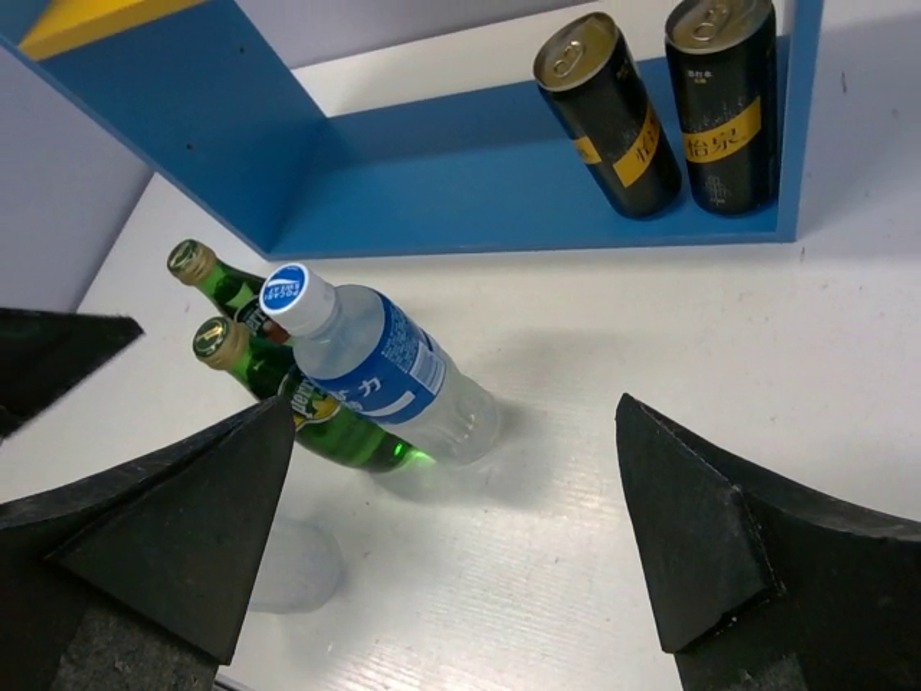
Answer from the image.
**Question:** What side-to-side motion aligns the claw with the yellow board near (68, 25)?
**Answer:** left: 26.7 centimetres

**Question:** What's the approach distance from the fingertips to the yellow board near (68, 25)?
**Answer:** 31.8 centimetres

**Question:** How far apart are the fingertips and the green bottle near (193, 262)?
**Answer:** 27.2 centimetres

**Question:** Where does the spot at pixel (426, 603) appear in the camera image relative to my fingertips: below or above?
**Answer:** below

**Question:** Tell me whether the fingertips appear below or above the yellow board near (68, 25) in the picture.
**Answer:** below

